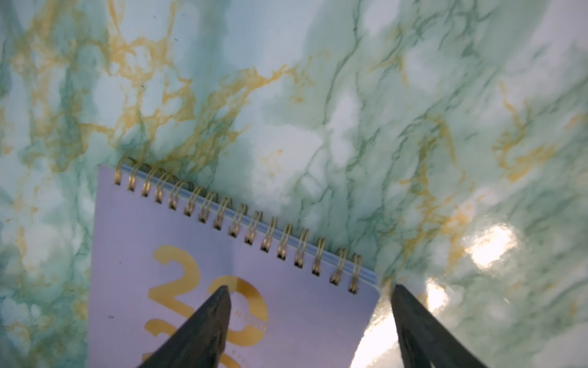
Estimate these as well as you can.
Does the hand's line of travel pass the spiral binding at column 266, row 243 at a distance of 1.3 centimeters or less? Reply YES or NO.
Answer: NO.
what correction lines the end effector up with the lilac card-covered calendar? horizontal and vertical
[cm] A rough figure will do. Just the number. Count right and down as positive.
Answer: [-7, -1]
